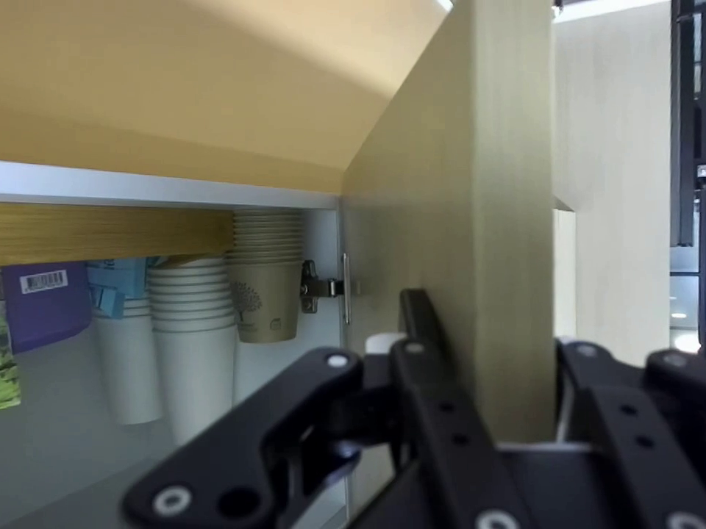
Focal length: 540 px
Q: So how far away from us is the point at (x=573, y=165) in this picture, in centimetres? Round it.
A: ~201 centimetres
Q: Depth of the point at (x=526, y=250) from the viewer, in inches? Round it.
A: ~5 inches
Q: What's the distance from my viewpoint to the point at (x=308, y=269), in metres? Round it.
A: ~0.53 metres
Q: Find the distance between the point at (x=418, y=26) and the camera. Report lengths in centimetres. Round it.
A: ~148 centimetres
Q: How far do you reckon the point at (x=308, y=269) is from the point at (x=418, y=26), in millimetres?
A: ~1178 millimetres
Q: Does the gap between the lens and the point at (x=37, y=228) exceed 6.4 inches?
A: yes
